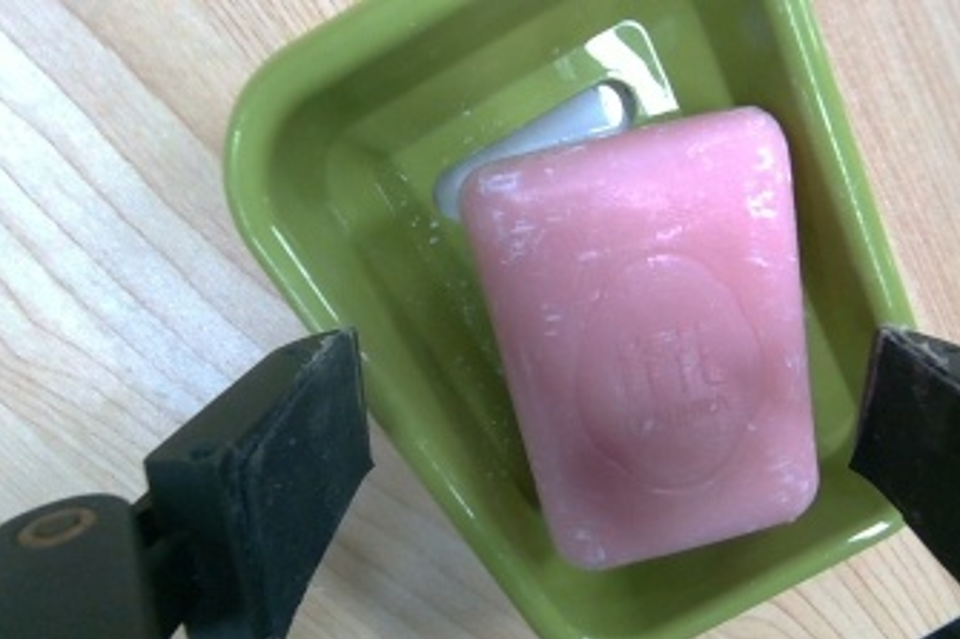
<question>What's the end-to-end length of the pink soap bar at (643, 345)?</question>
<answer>6.8 cm, roughly.</answer>
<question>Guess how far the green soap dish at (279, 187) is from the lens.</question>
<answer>Somewhere near 9.4 cm.</answer>
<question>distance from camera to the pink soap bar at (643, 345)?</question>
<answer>The depth is 8.0 cm.</answer>
